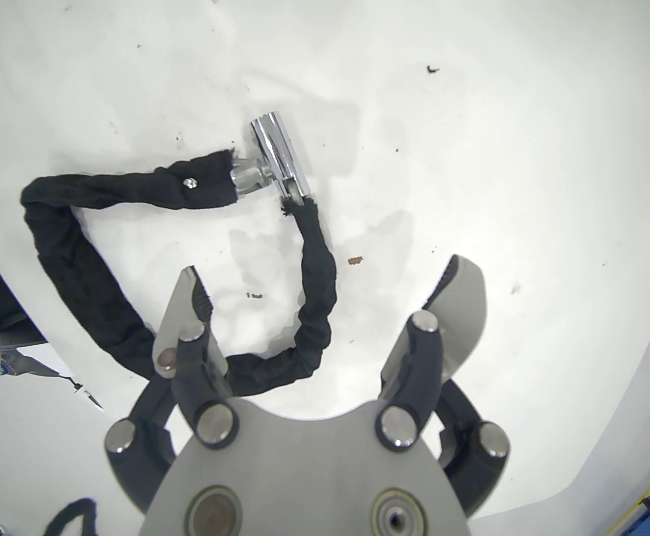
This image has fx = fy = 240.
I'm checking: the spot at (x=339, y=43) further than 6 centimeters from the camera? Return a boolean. True
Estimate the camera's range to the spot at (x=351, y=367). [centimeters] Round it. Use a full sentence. The spot at (x=351, y=367) sits 22 centimeters from the camera.
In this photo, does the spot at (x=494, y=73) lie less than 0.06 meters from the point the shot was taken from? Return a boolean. False
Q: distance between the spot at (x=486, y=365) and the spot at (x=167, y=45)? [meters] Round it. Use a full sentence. The vector from the spot at (x=486, y=365) to the spot at (x=167, y=45) has a length of 0.34 meters.
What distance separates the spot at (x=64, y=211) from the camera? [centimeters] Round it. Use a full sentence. The spot at (x=64, y=211) has a depth from the camera of 16 centimeters.
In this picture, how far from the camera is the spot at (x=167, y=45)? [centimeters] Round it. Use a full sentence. From where the picture was taken, the spot at (x=167, y=45) is about 13 centimeters away.
